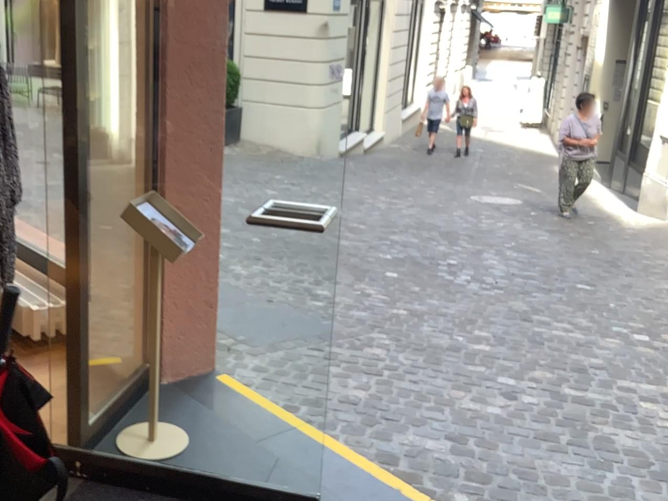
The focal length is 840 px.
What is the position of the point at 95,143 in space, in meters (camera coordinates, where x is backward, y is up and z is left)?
(-3.38, 0.44, 0.97)

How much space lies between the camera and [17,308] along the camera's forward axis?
374 centimetres

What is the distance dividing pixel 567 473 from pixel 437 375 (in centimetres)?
111

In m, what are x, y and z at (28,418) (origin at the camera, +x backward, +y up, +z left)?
(-1.65, -0.34, 0.61)

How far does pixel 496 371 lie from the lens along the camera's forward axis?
4.45 metres

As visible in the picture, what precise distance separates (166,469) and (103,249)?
1.10m

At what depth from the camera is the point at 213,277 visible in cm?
349

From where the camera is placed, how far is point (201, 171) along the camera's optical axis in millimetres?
3272

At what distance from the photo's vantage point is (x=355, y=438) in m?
3.34

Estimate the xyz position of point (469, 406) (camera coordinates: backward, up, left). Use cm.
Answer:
(-387, -70, -60)

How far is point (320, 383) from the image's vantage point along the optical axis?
3.96 metres

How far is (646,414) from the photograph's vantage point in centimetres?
403

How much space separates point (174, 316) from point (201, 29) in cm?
113

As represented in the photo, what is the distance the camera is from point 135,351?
3.45 meters

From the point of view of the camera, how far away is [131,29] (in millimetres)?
3060
